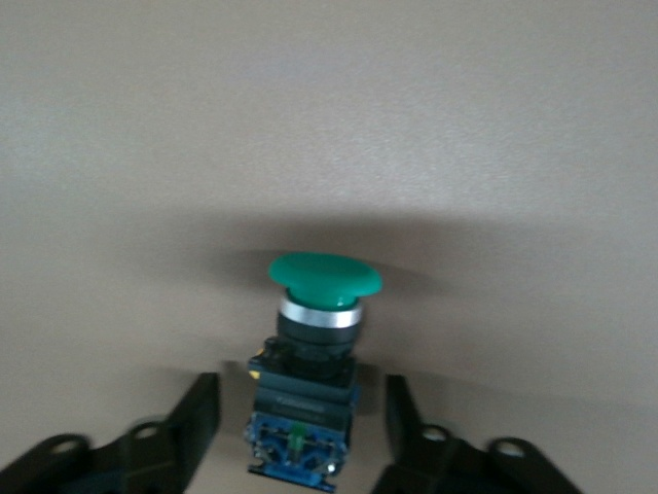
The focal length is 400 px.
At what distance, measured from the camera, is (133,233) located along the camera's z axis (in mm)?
164

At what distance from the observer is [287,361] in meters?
0.136

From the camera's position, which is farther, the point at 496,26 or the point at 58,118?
the point at 58,118

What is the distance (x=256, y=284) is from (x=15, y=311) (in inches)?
4.41

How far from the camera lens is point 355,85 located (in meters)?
0.147

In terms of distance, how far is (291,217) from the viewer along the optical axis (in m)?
0.155

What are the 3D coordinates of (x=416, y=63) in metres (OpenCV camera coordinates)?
(0.031, -0.067, 0.143)

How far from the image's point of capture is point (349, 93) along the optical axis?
148mm

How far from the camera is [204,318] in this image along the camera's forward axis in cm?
16.4

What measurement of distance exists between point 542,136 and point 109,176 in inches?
6.63

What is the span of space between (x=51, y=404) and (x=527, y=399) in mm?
203

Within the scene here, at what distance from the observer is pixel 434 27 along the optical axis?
141 mm

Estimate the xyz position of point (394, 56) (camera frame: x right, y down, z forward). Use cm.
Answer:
(2.3, -7.0, 14.4)

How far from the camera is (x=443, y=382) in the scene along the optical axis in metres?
0.154

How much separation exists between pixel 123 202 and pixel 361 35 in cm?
11.5

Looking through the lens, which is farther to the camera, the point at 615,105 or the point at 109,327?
the point at 109,327

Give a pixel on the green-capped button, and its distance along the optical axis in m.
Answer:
(314,341), 0.131 m
